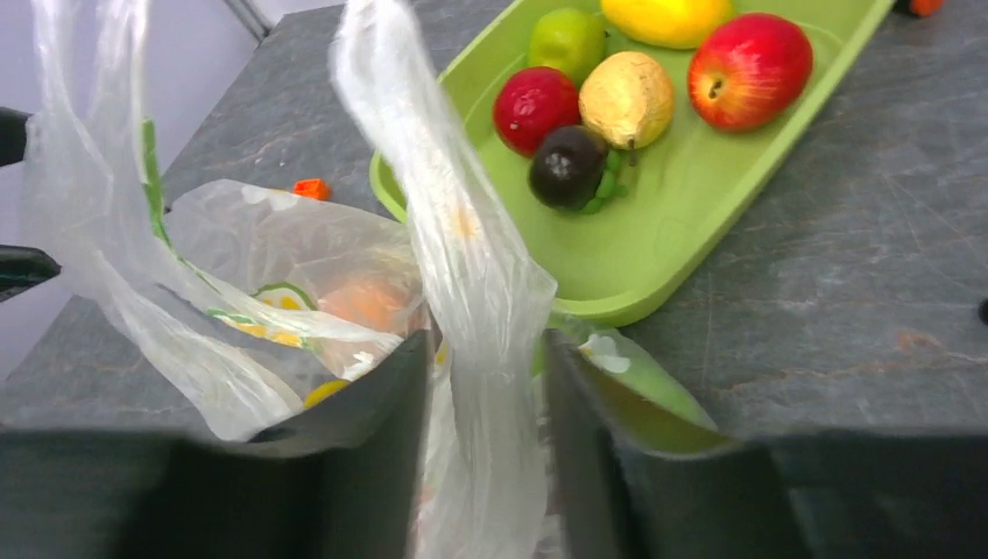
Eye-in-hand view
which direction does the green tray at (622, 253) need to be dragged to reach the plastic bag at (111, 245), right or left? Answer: Left
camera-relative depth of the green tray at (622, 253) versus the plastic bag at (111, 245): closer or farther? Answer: Farther
